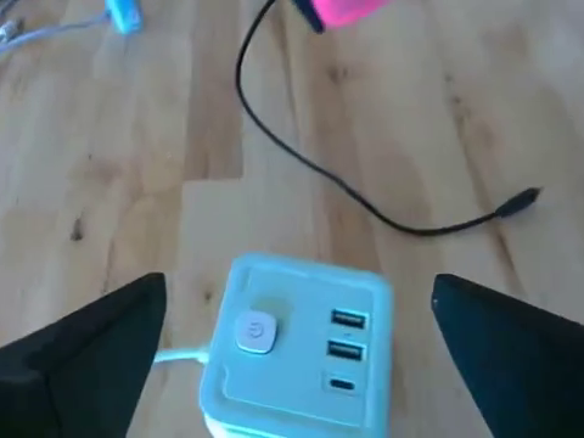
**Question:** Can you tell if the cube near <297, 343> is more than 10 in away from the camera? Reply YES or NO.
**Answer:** NO.

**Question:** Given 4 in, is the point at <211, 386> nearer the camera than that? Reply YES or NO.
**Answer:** NO.

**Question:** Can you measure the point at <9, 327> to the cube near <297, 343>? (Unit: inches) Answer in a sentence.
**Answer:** The direct distance between the point at <9, 327> and the cube near <297, 343> works out to 7.4 in.

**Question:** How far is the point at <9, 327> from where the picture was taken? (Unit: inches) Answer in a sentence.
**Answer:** Relative to the camera, the point at <9, 327> sits at a depth of 8.7 in.

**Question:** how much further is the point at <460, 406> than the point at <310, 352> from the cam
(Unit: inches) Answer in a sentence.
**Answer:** The difference in camera distance, the point at <460, 406> minus the point at <310, 352>, is 2.8 in.

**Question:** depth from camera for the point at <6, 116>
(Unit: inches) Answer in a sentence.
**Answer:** By my estimate, the point at <6, 116> is 11.7 in from the camera.

